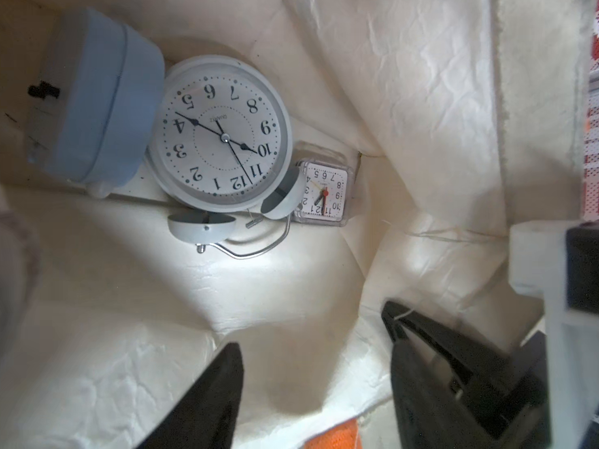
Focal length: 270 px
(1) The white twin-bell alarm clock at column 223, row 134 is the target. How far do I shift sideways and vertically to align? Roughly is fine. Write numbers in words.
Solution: sixty-nine millimetres left, thirty-eight millimetres up
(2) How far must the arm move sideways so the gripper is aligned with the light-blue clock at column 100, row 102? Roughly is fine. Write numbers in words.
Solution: one hundred thirteen millimetres left
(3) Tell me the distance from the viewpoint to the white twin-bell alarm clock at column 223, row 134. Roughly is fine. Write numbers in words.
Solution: two hundred six millimetres
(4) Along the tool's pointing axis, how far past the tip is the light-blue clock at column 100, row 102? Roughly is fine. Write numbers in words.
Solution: eighty-eight millimetres
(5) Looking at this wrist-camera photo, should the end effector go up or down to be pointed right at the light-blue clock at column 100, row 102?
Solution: up
